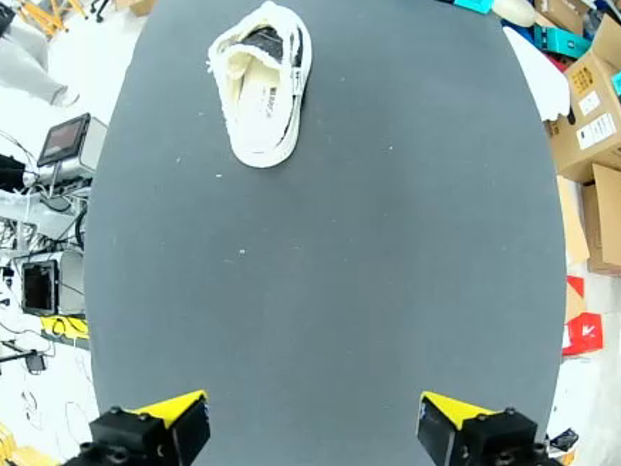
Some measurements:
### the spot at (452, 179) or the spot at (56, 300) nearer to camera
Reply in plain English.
It's the spot at (452, 179).

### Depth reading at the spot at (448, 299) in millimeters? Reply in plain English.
Estimated at 316 mm.

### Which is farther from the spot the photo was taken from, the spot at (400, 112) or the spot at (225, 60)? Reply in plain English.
It would be the spot at (400, 112).

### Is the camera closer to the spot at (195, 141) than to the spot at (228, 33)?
No.

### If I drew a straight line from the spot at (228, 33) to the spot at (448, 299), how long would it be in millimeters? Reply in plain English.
They're about 400 mm apart.

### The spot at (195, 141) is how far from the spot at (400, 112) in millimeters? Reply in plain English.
I get 266 mm.

